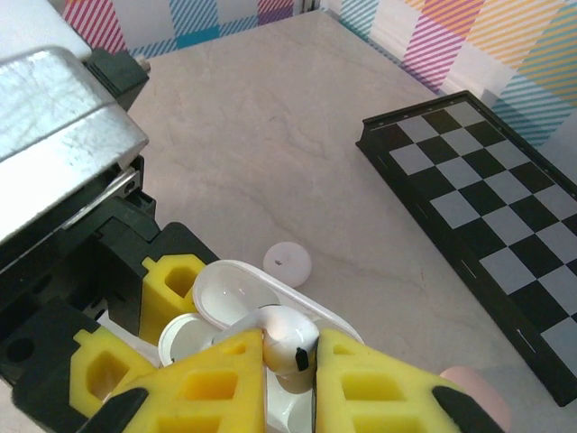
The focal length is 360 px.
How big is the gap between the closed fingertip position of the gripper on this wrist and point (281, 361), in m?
0.012

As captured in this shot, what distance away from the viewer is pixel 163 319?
0.406ft

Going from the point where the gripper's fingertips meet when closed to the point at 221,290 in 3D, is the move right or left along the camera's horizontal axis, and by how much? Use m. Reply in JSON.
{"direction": "left", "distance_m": 0.022}

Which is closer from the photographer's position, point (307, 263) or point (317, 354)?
point (317, 354)

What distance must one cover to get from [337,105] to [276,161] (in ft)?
0.491

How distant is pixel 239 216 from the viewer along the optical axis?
409 mm

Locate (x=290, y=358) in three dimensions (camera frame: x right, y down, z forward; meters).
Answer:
(0.001, 0.032, 0.081)

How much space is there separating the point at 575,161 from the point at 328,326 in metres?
0.522

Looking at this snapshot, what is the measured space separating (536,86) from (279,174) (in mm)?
360

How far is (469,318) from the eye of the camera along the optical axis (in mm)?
358

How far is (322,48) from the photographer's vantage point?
2.022 feet

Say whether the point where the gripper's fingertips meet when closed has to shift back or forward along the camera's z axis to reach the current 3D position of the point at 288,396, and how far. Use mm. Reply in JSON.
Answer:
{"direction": "forward", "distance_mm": 18}

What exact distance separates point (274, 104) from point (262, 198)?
6.92 inches

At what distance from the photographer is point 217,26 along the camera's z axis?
66.4 cm

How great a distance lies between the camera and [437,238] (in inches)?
15.48

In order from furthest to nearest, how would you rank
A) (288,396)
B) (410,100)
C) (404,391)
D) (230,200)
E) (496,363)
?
(410,100), (230,200), (496,363), (288,396), (404,391)

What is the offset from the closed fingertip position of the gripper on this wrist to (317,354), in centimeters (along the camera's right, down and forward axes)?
(0.6, -0.5, -1.6)

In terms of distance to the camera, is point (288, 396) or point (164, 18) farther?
point (164, 18)

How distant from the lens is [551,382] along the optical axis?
317 millimetres

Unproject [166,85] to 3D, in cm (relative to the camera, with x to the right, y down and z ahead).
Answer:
(-17.9, -20.1, 53.4)

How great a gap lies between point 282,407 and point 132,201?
98 mm

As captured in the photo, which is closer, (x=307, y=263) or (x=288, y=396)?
(x=288, y=396)

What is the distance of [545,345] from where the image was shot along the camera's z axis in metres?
0.307

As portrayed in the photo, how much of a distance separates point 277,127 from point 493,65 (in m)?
0.318

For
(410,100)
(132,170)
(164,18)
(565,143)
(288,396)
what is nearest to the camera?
(288,396)

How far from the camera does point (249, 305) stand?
116 mm

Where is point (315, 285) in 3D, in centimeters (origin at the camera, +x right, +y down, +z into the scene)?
(3.3, 7.0, 36.8)
